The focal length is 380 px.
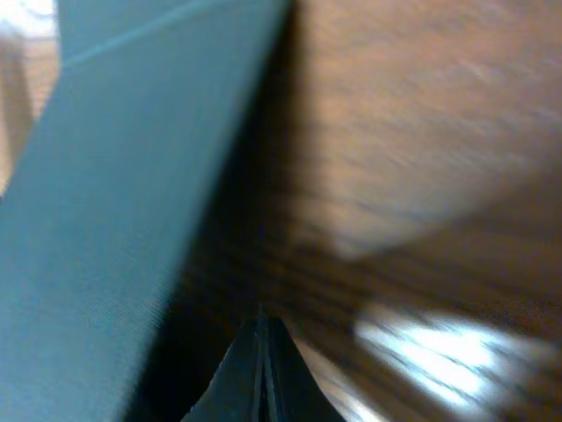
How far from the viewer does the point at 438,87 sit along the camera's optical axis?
6.8 centimetres

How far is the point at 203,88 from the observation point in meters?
0.108

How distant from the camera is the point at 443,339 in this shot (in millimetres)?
74

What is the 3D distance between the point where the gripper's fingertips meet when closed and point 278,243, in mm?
28

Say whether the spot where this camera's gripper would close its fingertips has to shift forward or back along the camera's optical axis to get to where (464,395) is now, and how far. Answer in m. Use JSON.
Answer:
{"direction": "back", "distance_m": 0.022}

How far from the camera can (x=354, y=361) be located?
9.0cm

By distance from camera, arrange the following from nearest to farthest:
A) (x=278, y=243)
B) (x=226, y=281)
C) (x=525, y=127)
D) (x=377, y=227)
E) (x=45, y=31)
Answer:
(x=525, y=127)
(x=377, y=227)
(x=278, y=243)
(x=226, y=281)
(x=45, y=31)

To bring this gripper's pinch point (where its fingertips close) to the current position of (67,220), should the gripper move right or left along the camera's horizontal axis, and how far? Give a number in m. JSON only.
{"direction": "left", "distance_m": 0.078}

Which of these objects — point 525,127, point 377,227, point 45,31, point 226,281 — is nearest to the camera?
point 525,127

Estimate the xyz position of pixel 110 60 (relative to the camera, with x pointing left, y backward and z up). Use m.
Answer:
(0.072, -0.156, 0.064)

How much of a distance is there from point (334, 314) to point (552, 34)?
6.8 cm

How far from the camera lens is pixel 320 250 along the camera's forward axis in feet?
0.307

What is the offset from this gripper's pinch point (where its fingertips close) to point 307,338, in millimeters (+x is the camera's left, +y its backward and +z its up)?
(-12, -6, 1)

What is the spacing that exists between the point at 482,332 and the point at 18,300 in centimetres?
16.4

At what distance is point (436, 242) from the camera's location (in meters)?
0.072

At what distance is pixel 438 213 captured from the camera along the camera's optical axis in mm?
71

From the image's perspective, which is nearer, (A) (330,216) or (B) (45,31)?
(A) (330,216)

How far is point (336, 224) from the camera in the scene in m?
0.089

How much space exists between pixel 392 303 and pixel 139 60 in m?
0.120

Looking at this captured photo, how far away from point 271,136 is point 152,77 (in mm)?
57

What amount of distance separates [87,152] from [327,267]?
0.114m

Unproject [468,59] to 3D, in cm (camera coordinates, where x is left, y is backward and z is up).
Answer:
(-3.1, -6.4, 2.5)

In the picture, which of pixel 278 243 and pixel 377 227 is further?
pixel 278 243

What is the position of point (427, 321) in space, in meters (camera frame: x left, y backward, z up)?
(-0.029, -0.076, -0.022)

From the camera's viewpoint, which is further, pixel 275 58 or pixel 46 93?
pixel 46 93

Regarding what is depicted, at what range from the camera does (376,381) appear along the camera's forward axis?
8.6cm

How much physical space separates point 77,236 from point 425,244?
118mm
